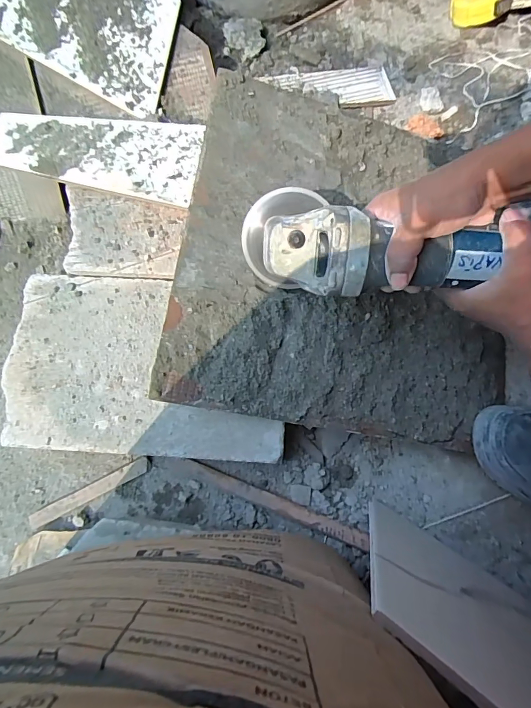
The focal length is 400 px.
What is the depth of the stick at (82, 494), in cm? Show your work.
Endpoints: (29, 525), (149, 462)
Real size ≈ 15.7 cm
Size in pixels = sqrt((149 - 29)^2 + (525 - 462)^2) = 136 px
Distance from the camera = focal length * real size / size in pixels = 400 * 15.7 / 136 = 46.2 cm
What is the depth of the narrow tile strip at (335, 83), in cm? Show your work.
Endpoints: (254, 78), (385, 70)
Real size ≈ 19.1 cm
Size in pixels = sqrt((385 - 254)^2 + (78 - 70)^2) = 131 px
Distance from the camera = focal length * real size / size in pixels = 400 * 19.1 / 131 = 58.3 cm
